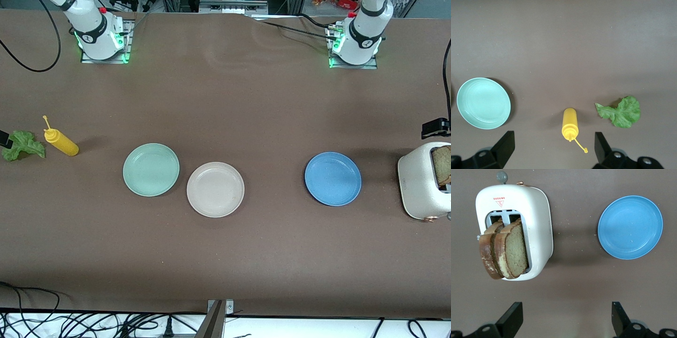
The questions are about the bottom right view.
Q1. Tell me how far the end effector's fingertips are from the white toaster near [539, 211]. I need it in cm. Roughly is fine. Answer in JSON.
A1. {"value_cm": 25}

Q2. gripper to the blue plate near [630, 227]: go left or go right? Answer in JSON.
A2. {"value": "right"}

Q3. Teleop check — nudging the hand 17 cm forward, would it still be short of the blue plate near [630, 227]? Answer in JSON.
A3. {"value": true}

